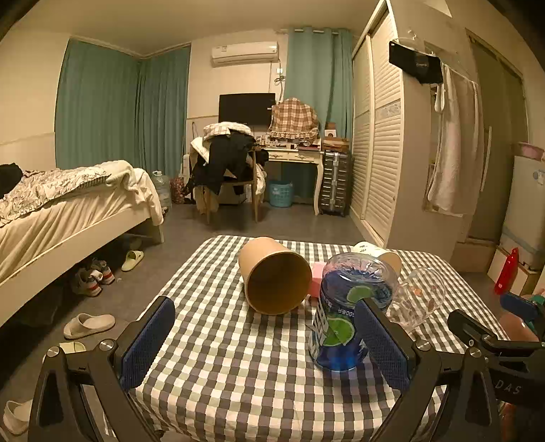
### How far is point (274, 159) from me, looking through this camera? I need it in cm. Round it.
Somewhere near 232cm.

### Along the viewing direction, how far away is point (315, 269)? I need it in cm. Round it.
Roughly 29cm.

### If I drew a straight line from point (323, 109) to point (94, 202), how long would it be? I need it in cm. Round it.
255cm or so.

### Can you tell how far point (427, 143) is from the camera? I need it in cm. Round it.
Close to 103cm.

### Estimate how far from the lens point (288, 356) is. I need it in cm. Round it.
It's about 20cm away.

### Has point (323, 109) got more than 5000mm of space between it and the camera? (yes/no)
no

